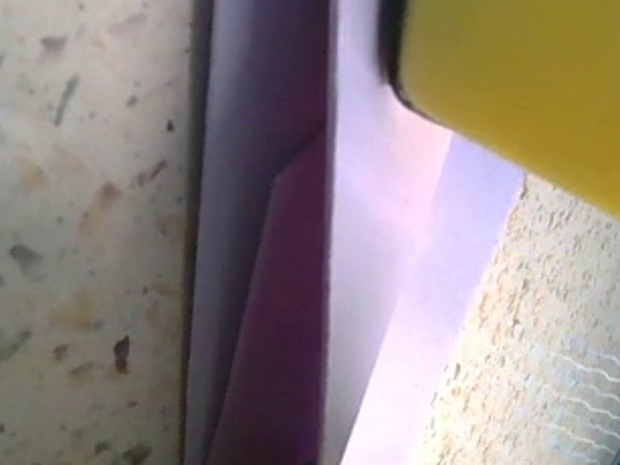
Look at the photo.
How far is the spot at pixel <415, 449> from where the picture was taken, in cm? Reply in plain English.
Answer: The spot at pixel <415, 449> sits 14.0 centimetres from the camera.
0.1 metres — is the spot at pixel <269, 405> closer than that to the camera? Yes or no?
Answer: yes
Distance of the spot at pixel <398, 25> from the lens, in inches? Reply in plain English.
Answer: The spot at pixel <398, 25> sits 2.8 inches from the camera.
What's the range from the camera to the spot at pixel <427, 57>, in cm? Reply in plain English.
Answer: From where the picture was taken, the spot at pixel <427, 57> is about 6.3 centimetres away.
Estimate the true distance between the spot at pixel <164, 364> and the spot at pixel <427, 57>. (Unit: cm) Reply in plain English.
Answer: distance from the spot at pixel <164, 364> to the spot at pixel <427, 57> is roughly 3.6 centimetres
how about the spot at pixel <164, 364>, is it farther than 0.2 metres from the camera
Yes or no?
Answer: no
